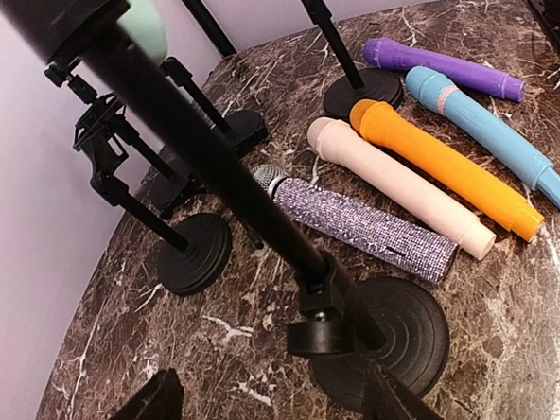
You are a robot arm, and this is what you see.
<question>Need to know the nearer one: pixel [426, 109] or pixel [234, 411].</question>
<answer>Pixel [234, 411].</answer>
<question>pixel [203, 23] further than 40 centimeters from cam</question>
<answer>Yes.</answer>
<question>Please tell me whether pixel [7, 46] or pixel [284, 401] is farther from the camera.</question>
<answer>Pixel [7, 46].</answer>
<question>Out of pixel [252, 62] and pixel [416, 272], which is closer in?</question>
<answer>Pixel [416, 272].</answer>
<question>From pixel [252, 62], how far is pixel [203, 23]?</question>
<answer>~23.9 centimeters.</answer>
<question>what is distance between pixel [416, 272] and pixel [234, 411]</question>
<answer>~20.0 centimeters.</answer>
